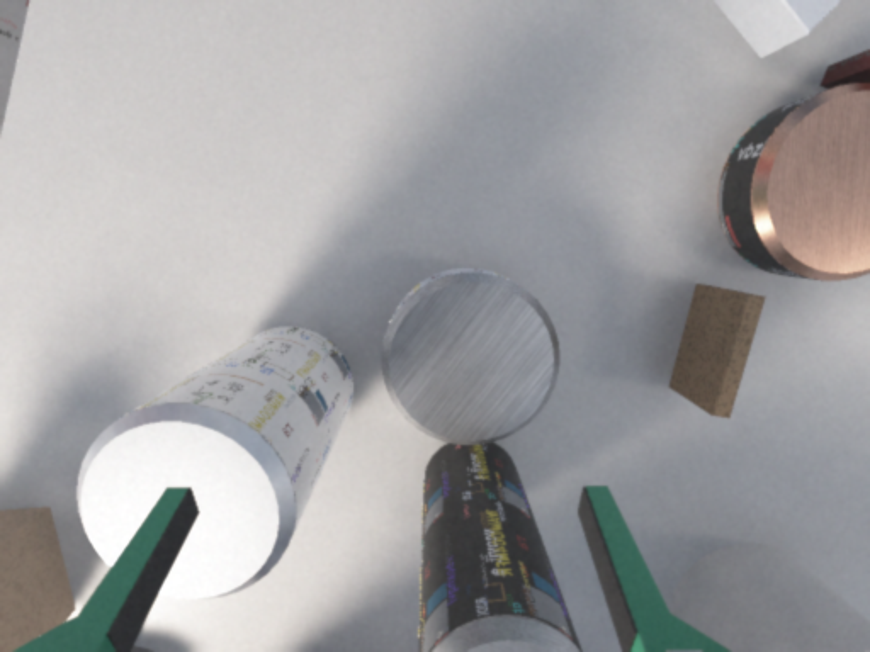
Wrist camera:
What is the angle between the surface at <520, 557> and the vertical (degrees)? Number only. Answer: 0
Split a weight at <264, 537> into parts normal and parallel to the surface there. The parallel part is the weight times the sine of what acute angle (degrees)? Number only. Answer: 0
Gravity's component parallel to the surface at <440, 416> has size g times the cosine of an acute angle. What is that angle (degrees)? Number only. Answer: 90
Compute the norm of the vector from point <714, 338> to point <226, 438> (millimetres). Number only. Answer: 216
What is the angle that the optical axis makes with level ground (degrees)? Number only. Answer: 79
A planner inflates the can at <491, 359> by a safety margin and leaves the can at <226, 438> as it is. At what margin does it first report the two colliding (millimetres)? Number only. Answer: 20
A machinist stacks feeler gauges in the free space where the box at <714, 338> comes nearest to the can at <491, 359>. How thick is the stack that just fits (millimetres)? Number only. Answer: 71
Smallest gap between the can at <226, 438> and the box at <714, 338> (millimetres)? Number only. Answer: 171
